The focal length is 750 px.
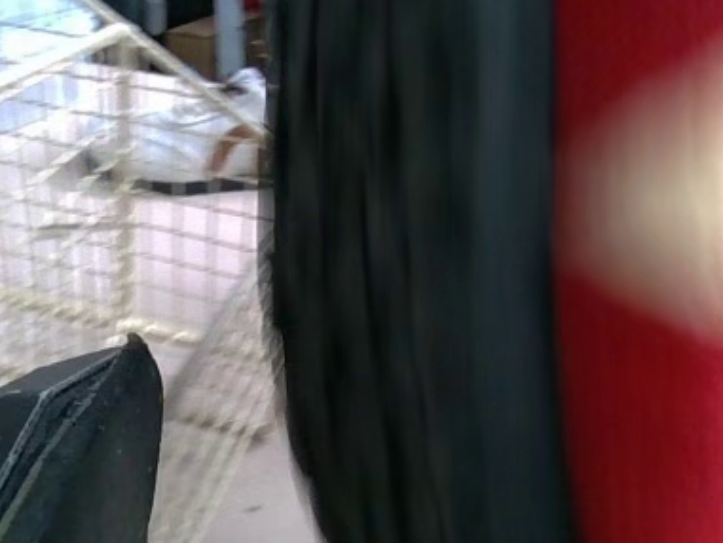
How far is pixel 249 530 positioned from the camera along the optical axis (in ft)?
0.816

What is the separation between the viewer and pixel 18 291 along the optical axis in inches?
12.33

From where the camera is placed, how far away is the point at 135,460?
8.5cm

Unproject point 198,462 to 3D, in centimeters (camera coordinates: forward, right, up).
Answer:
(27.5, -6.1, -7.1)

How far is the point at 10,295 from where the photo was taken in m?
0.315

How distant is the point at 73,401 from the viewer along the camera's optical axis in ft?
0.238

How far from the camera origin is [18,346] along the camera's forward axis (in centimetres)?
31.0

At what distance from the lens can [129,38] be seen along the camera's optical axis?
9.25 inches

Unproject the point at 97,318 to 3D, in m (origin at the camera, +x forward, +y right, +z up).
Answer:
(0.309, -0.111, -0.019)

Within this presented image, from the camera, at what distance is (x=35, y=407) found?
6.9 centimetres

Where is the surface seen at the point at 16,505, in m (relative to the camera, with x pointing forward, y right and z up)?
(0.059, -0.029, -0.019)

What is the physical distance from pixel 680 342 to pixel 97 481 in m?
0.054

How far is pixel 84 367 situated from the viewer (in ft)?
0.264

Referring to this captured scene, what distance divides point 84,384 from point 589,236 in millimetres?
52
